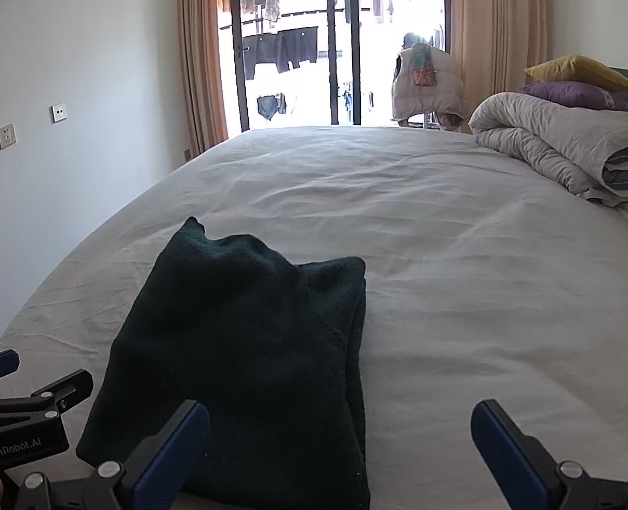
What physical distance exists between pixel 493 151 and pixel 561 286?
1.030 metres

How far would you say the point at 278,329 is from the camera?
0.250 m

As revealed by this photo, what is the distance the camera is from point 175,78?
1961 mm

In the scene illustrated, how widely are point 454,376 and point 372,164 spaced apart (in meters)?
0.695

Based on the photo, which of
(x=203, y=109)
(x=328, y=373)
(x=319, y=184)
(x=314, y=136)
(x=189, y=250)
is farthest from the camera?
(x=203, y=109)

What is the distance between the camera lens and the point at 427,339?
0.280 meters

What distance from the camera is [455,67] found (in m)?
1.848

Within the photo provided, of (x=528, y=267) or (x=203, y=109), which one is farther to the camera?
(x=203, y=109)

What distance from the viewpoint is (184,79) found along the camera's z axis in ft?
6.800

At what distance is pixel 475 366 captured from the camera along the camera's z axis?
24.5 centimetres

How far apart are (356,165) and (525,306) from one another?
2.001 ft

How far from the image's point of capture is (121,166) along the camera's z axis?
1.557 meters

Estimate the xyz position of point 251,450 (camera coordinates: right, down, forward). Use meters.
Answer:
(-0.042, 0.122, 0.172)

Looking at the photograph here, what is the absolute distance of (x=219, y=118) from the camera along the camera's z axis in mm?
2452

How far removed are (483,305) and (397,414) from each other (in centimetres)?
18.0

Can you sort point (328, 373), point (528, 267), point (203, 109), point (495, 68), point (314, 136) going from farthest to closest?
point (203, 109) → point (495, 68) → point (314, 136) → point (528, 267) → point (328, 373)

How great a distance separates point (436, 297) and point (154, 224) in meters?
0.507

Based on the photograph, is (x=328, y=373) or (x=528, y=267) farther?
(x=528, y=267)

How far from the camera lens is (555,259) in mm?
417

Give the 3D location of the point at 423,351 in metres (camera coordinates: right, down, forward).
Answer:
(0.099, 0.086, 0.267)

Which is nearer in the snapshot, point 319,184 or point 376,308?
point 376,308

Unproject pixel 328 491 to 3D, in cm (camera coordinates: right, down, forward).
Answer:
(0.6, 13.3, 14.4)

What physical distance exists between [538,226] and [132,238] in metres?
0.774
